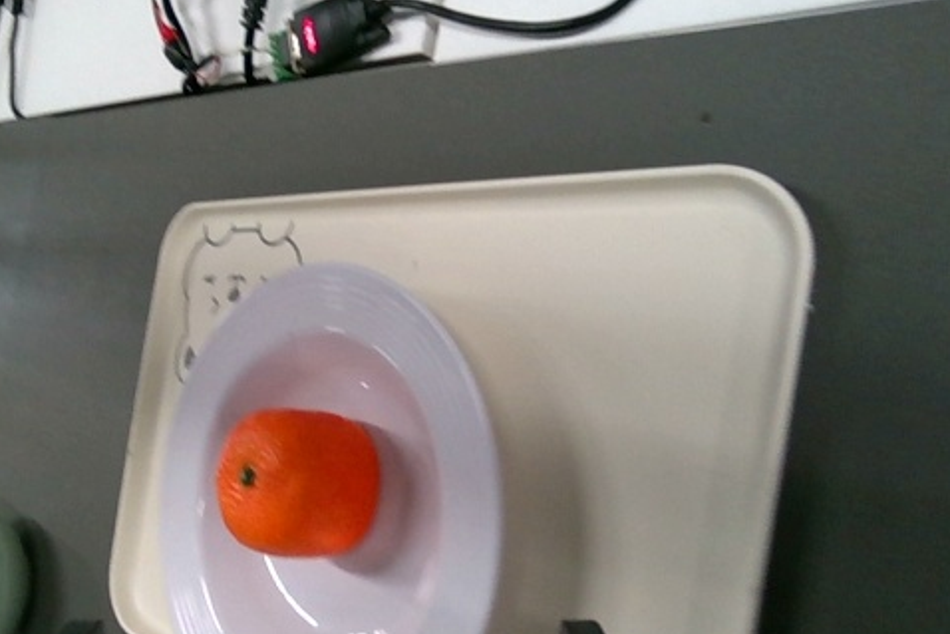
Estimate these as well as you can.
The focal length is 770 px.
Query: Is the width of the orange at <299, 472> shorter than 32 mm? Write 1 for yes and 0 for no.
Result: 0
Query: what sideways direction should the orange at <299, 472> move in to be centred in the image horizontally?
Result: right
